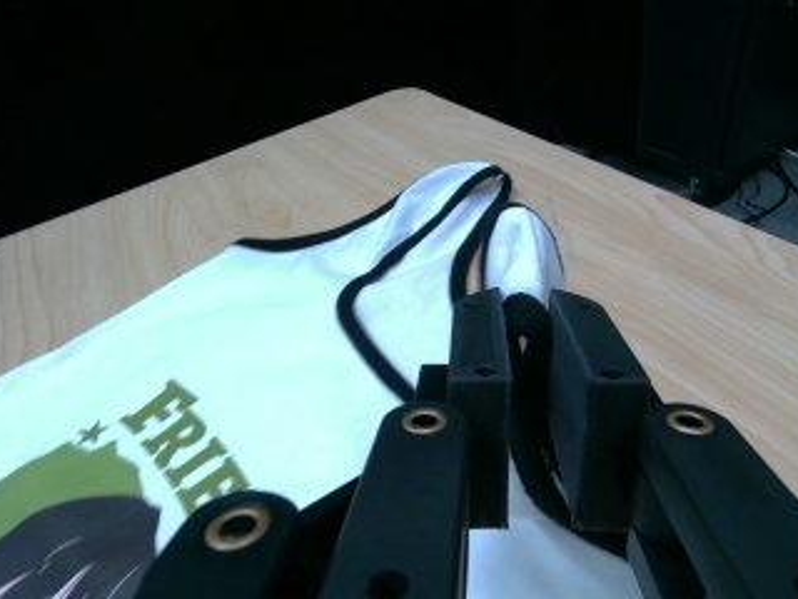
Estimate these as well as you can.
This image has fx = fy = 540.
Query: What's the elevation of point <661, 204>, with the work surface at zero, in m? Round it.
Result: 0.00 m.
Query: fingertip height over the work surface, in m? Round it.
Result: 0.11 m.
